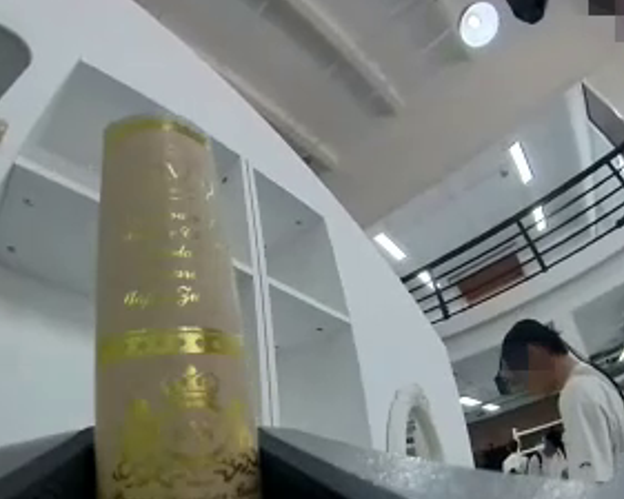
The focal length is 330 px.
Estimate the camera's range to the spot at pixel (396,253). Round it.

6.2 m

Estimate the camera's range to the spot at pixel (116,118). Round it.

0.6 m

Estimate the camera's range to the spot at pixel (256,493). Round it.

0.1 m

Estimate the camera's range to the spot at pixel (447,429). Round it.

1.9 m

